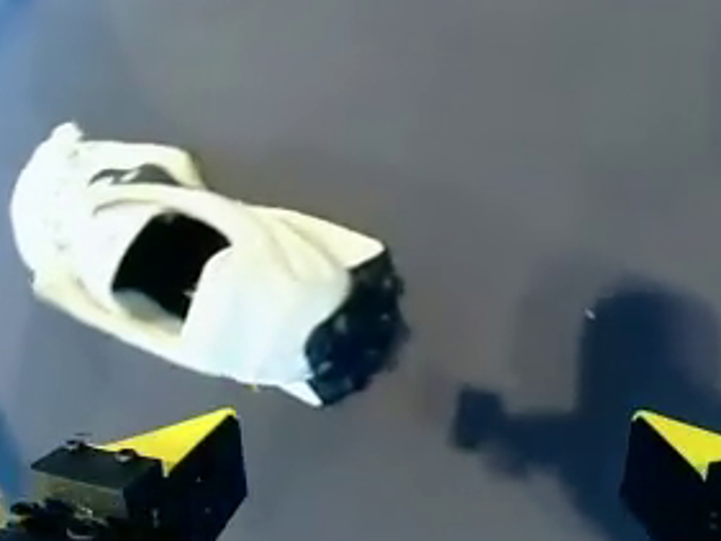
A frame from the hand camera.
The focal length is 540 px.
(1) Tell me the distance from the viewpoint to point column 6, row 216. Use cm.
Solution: I'd estimate 43.6 centimeters.
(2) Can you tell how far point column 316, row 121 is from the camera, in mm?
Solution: Roughly 307 millimeters from the viewpoint.
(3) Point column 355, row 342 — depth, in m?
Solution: Roughly 0.242 meters from the viewpoint.
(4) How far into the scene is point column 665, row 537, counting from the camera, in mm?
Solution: Depth: 83 millimeters.
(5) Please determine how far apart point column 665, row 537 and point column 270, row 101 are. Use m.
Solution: Around 0.307 meters, point to point.
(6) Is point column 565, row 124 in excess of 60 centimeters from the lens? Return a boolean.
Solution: False
